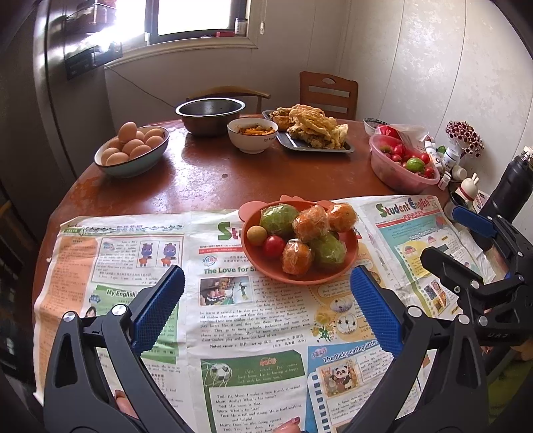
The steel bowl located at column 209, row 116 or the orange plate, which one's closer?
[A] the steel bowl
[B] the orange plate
B
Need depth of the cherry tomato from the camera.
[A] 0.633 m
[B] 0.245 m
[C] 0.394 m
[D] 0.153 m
B
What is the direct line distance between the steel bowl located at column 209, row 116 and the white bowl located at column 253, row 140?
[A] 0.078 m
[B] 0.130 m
B
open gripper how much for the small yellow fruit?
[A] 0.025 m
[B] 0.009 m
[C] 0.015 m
A
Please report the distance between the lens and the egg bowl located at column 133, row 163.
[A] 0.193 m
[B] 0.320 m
B
